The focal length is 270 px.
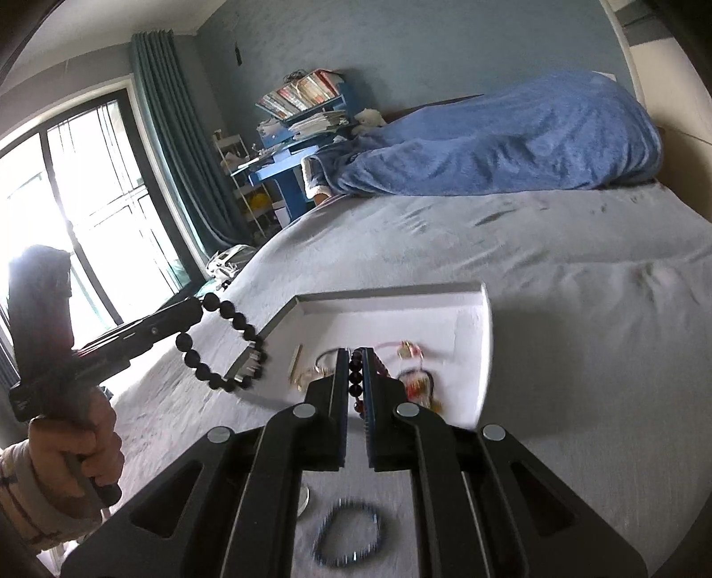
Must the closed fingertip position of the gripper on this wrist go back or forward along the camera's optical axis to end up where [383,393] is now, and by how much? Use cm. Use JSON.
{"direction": "back", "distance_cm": 4.1}

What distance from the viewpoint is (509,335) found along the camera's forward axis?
26.7cm

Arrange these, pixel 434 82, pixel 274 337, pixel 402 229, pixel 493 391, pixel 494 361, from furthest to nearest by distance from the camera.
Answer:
pixel 434 82 → pixel 402 229 → pixel 274 337 → pixel 494 361 → pixel 493 391

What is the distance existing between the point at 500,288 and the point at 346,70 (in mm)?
1800

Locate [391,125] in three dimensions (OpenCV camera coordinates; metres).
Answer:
(0.189, -0.805, 1.145)

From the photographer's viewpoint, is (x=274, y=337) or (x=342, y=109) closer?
(x=274, y=337)

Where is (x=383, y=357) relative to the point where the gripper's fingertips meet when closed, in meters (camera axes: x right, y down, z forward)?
(0.034, 0.039, 0.178)

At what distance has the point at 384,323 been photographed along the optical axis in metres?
0.358

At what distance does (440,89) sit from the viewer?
124.8 centimetres

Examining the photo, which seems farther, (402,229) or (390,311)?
(402,229)

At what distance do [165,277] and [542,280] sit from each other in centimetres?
233.7

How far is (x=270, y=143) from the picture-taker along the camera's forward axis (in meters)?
1.759

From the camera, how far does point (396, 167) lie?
92.8 centimetres

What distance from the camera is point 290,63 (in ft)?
4.729

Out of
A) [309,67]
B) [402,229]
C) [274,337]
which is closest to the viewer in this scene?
[274,337]

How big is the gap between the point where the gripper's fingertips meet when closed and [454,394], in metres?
0.151

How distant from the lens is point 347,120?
4.675 ft

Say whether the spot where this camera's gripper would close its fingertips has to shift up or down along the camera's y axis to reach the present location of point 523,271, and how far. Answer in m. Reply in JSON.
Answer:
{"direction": "up", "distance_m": 0.066}

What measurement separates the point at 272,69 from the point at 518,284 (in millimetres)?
2215

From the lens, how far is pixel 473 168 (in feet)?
2.498

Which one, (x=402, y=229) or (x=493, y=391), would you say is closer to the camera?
(x=493, y=391)

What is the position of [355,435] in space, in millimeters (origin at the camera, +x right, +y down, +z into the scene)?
(3, 134, 231)

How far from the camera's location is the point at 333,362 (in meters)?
0.328

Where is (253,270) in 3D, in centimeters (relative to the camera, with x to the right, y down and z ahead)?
(-26.0, -5.6, 69.2)

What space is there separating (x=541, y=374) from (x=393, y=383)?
0.677 feet

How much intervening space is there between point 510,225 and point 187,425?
664mm

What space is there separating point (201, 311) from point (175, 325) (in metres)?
0.023
